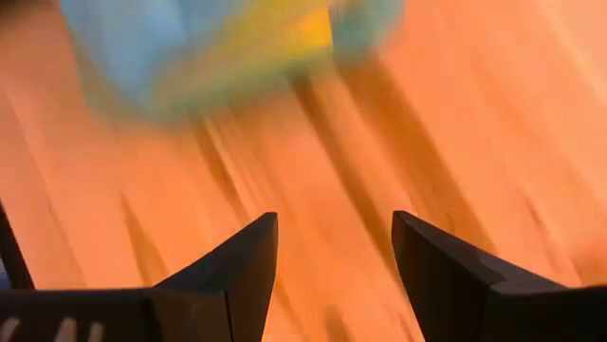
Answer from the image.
Question: Compute the depth of the spot at pixel (x=121, y=123) in camera coordinates.
A) 48.0 centimetres
B) 18.9 centimetres
C) 30.1 centimetres
Answer: C

Question: Estimate the true distance between the spot at pixel (x=121, y=123) and the spot at pixel (x=457, y=135).
A) 31.4 centimetres
B) 16.7 centimetres
C) 8.9 centimetres
D) 59.1 centimetres
Answer: A

Question: Give me the range from the camera to the spot at pixel (x=381, y=47).
A) 16.0 centimetres
B) 27.5 centimetres
C) 47.3 centimetres
Answer: B

Question: Estimate the camera's range to the spot at pixel (x=284, y=187).
A) 27.7 centimetres
B) 13.9 centimetres
C) 55.1 centimetres
Answer: A

Question: Distance to the spot at pixel (x=23, y=26) exceeds distance to the spot at pixel (x=542, y=49) by how much?
A) 10.1 centimetres
B) 24.4 centimetres
C) 6.5 centimetres
D) 15.7 centimetres
Answer: C

Question: Depth to the spot at pixel (x=98, y=51), please.
A) 57.3 centimetres
B) 110.7 centimetres
C) 29.6 centimetres
Answer: C

Question: how about the spot at pixel (x=457, y=135), is it farther than 14 centimetres from the camera
A) No
B) Yes
Answer: B

Question: How far is it from the spot at pixel (x=98, y=51) over to the spot at pixel (x=23, y=26)?
A) 17.0 centimetres
B) 10.7 centimetres
Answer: B

